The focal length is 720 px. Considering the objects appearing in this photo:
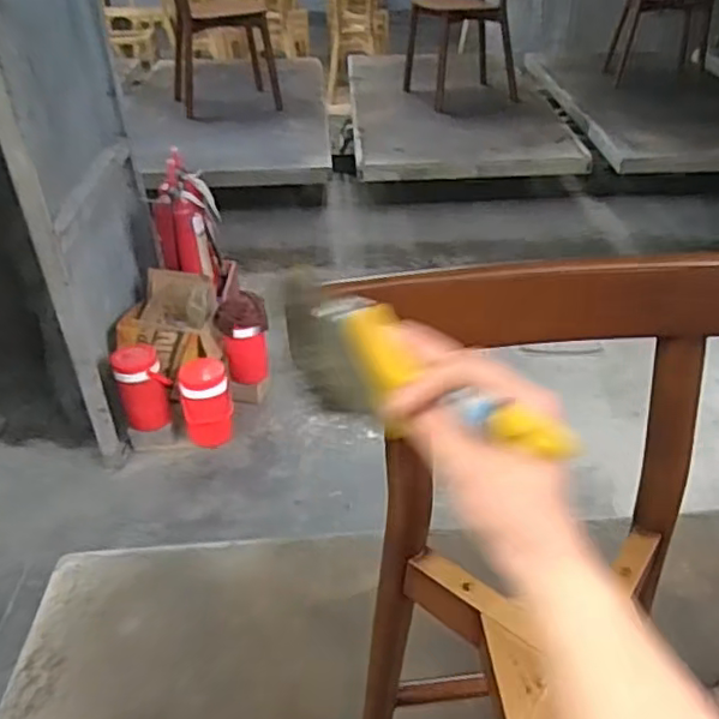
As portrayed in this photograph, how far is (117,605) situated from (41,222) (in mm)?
929

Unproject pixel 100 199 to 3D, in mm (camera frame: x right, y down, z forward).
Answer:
(-747, -461, 2157)

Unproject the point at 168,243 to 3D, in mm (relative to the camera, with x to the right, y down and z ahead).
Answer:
(-624, -382, 2431)

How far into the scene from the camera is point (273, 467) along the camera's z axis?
2.267 meters

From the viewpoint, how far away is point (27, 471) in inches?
89.15

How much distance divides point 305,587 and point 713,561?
83.7 cm

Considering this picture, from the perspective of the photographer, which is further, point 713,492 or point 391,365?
point 713,492

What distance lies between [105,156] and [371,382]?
2.027 m

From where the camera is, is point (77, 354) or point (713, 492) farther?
point (713, 492)

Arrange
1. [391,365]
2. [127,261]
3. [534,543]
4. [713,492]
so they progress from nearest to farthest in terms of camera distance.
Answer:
1. [534,543]
2. [391,365]
3. [713,492]
4. [127,261]

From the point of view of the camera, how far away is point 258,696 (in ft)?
3.774

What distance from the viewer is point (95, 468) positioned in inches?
87.23

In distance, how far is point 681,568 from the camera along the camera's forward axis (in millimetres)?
1434

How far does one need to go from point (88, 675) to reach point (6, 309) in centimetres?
123.7

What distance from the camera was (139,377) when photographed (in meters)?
2.160

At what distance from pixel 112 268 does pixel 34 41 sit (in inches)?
27.53

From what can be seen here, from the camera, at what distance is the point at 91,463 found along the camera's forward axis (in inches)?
89.18

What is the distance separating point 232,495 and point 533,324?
1591mm

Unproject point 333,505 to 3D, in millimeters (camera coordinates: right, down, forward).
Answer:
(-75, 427, 2089)

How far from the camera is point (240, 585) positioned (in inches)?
52.59

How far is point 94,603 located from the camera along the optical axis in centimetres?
134.5

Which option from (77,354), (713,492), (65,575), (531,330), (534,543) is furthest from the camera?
(713,492)

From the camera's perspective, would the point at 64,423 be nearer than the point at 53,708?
No
